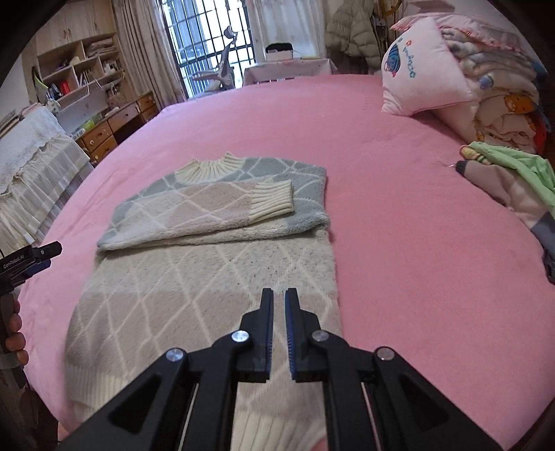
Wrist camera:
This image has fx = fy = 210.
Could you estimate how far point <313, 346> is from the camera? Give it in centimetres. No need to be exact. around 7 centimetres
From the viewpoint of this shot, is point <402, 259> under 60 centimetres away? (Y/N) Y
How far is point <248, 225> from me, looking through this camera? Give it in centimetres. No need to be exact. around 30 centimetres
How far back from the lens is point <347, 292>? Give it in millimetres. around 226 millimetres
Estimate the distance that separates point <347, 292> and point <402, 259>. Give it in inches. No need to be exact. around 4 inches
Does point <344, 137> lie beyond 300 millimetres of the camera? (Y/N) Y
